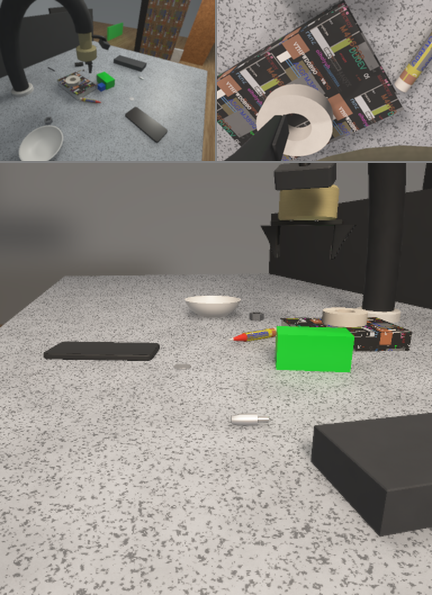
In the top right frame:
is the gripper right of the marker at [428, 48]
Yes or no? No
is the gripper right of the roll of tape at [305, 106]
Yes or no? Yes
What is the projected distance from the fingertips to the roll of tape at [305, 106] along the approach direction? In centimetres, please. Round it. Approx. 8cm.
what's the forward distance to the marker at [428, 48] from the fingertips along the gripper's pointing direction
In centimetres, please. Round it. Close to 12cm.
